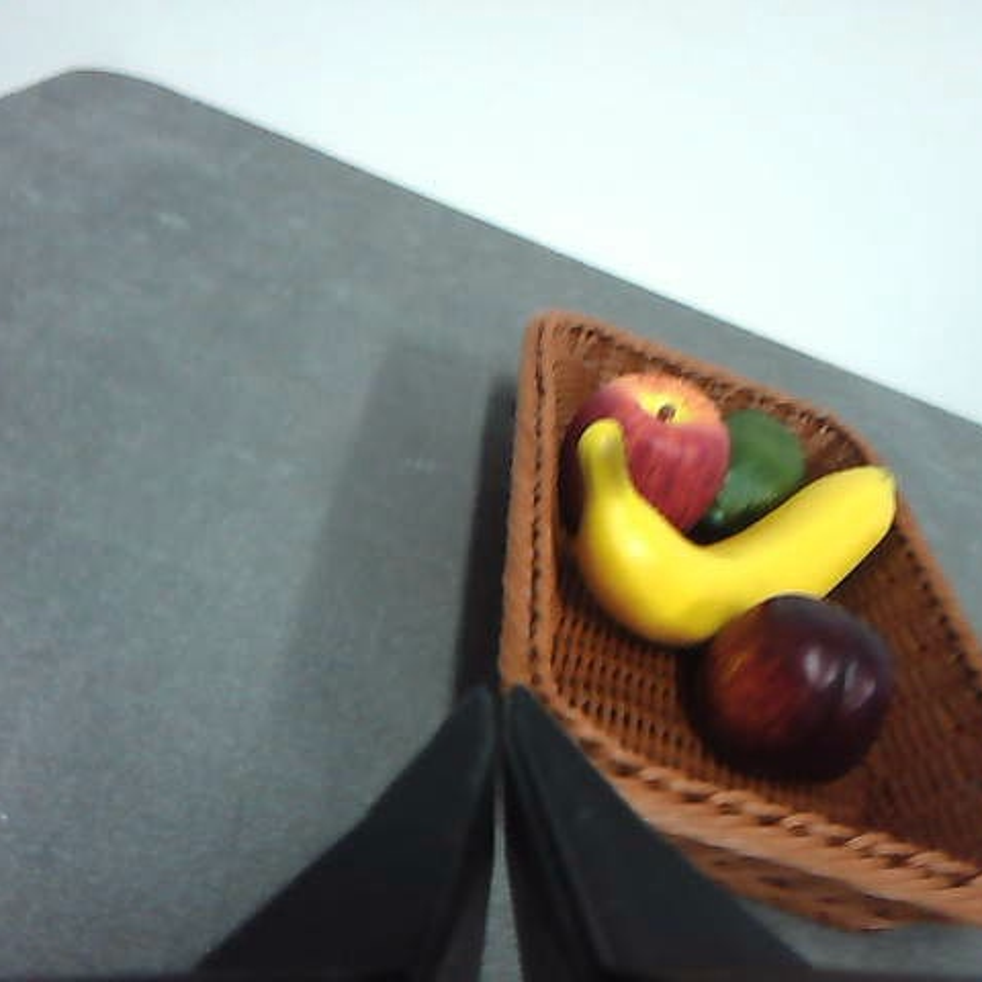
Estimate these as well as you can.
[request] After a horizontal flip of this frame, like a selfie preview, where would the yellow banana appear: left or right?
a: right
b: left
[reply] b
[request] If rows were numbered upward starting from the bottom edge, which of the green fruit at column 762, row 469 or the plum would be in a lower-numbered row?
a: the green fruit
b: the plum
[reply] b
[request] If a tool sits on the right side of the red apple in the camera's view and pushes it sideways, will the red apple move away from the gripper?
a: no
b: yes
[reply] a
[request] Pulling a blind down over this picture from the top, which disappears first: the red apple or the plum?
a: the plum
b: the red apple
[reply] b
